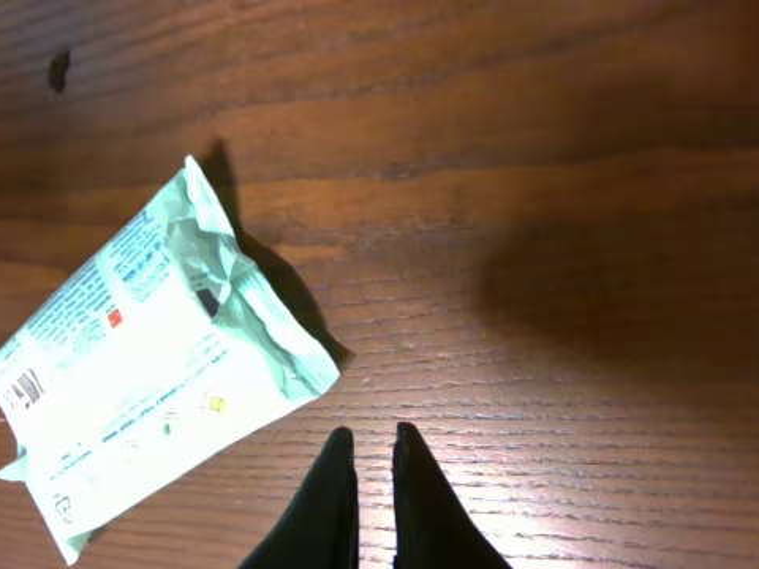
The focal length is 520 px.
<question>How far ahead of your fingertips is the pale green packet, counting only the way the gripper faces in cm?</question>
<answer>about 6.0 centimetres</answer>
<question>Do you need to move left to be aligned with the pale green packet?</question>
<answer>yes</answer>
